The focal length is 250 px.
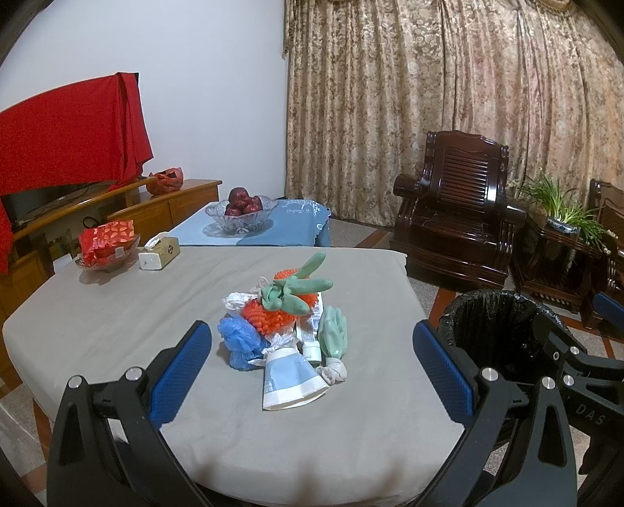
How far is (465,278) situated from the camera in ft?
4.083

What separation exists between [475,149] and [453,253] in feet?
3.133

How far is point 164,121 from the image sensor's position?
1.361 meters

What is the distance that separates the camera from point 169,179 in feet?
4.256

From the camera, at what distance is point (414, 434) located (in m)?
0.226

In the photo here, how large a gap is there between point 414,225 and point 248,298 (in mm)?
1216

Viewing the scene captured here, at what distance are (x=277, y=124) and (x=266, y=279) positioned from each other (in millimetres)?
2386

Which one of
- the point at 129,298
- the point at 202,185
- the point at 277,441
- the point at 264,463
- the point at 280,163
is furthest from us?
the point at 280,163

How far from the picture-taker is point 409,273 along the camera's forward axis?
60.89 inches

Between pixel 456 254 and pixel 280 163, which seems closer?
pixel 456 254

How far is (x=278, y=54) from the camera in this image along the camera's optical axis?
2.068 m

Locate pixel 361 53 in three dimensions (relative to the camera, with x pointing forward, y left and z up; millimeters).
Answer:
(1775, -482, 1951)

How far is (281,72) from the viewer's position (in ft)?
7.218

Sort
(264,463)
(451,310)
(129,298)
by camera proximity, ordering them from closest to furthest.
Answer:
(264,463) < (451,310) < (129,298)

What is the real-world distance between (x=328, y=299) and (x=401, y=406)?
10.70 inches

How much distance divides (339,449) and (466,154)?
203.7cm

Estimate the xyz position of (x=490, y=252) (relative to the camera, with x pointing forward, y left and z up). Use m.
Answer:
(1.135, -1.013, 0.006)

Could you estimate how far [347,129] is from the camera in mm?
2180

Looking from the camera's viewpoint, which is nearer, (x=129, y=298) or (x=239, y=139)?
(x=129, y=298)

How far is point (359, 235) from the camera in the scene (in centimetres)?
217.3

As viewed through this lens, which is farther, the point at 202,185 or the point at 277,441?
the point at 202,185

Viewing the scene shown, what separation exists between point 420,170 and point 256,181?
1.586 metres

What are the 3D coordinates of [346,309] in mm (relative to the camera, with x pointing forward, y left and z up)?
(468, -68, -110)
